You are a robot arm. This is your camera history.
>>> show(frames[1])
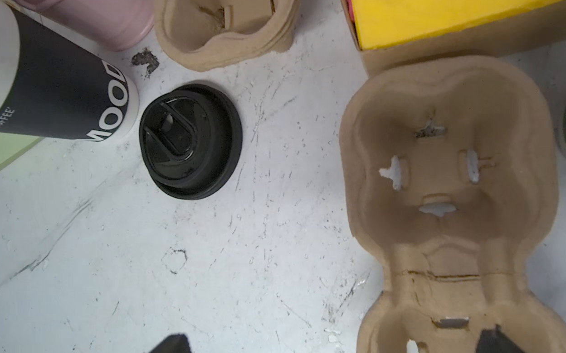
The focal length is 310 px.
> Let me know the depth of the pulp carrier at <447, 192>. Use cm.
18.4
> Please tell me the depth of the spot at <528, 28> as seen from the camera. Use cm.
14.9
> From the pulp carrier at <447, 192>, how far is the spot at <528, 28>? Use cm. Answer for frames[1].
9.9
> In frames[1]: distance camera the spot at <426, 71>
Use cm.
15.4
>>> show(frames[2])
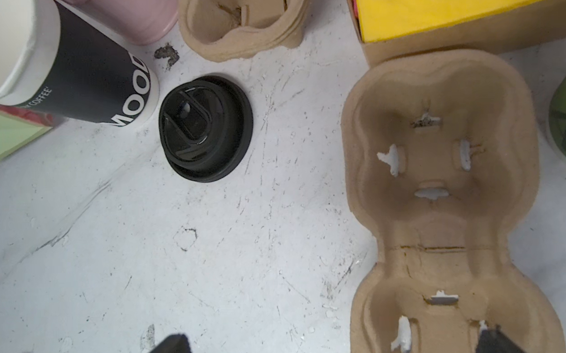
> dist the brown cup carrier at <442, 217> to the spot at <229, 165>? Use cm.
17.2
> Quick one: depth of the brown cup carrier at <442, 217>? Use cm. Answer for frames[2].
16.1
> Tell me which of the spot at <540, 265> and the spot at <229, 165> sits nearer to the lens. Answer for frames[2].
spot at <540, 265>
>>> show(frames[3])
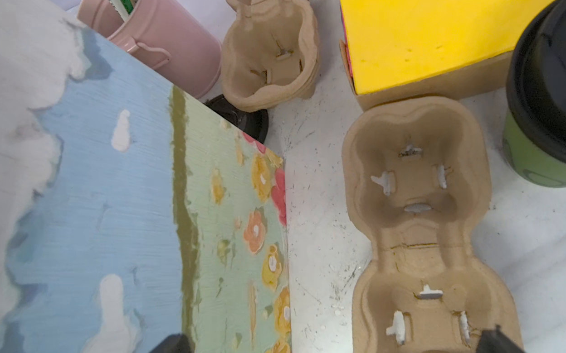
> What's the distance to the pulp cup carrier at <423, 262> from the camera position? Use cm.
20.0
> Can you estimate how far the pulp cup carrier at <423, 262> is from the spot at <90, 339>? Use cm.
18.4
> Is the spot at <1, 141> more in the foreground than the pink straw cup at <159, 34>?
Yes.
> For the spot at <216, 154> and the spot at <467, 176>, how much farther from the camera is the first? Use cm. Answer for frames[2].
7.0
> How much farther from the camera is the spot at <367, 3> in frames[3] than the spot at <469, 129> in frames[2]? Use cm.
7.9
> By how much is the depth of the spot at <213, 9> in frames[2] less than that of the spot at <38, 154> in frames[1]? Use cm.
9.5
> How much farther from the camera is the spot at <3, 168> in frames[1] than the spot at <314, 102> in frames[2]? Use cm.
12.2
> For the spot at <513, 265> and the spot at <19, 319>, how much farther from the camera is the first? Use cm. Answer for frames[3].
8.9
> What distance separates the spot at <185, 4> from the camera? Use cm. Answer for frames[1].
23.0
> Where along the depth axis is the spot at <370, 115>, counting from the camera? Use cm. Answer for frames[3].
24.1
